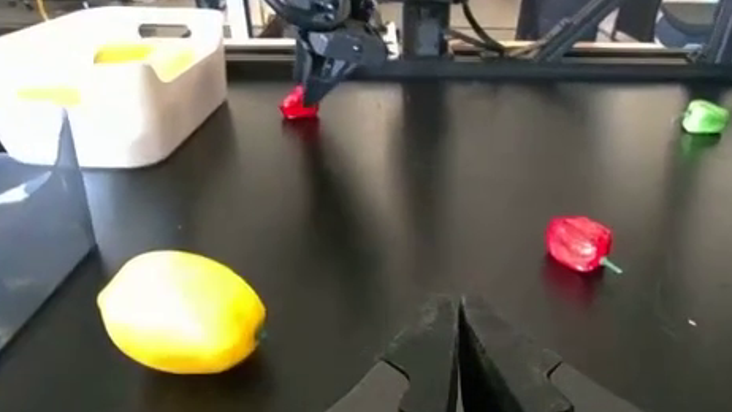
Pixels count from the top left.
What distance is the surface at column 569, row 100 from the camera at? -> 52.1 cm
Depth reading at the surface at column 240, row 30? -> 161.0 cm
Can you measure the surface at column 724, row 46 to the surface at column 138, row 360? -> 66.9 cm
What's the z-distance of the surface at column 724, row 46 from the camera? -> 56.8 cm
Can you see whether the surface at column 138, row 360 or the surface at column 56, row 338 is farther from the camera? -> the surface at column 56, row 338
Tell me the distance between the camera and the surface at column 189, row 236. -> 32.6 cm
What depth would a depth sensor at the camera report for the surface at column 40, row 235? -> 27.2 cm
